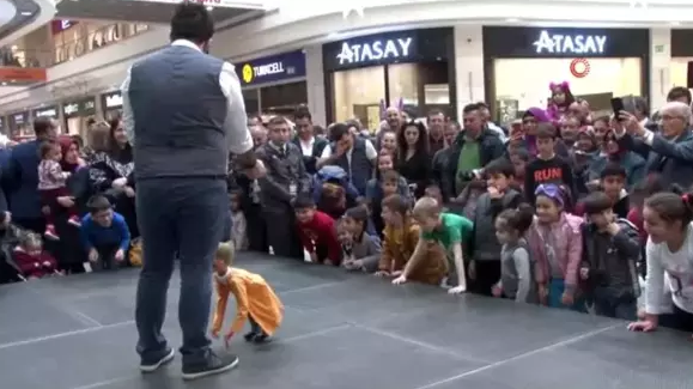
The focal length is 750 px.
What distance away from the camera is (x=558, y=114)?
25.7 ft

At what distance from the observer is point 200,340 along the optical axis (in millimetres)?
3463

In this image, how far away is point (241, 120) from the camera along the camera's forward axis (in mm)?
3449

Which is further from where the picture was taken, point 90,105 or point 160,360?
point 90,105

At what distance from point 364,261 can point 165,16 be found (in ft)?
34.3

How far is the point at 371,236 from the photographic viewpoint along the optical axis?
6149 millimetres

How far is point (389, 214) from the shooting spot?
18.0 feet

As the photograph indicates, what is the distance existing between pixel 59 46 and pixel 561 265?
25374 millimetres

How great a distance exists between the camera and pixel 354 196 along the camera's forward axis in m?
6.77

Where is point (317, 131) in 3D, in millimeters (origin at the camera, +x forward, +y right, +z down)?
(8999, -343, -757)

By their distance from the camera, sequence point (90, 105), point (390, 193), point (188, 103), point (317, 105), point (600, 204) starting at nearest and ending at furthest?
point (188, 103)
point (600, 204)
point (390, 193)
point (317, 105)
point (90, 105)

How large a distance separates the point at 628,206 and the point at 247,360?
2871mm

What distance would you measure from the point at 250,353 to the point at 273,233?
3163mm

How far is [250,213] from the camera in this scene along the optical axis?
289 inches

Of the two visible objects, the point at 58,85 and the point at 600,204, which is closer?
the point at 600,204

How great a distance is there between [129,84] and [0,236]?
3.68 meters

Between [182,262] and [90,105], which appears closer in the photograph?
[182,262]

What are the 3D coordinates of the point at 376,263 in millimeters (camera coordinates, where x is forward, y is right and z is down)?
(5985, 238, 551)

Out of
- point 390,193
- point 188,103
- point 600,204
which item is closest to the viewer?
point 188,103

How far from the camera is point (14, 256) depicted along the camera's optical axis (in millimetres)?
6745

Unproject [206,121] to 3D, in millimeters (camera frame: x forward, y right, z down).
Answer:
(3281, -610, -318)

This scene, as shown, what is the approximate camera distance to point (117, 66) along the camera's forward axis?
67.6 feet

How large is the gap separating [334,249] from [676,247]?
3.33m
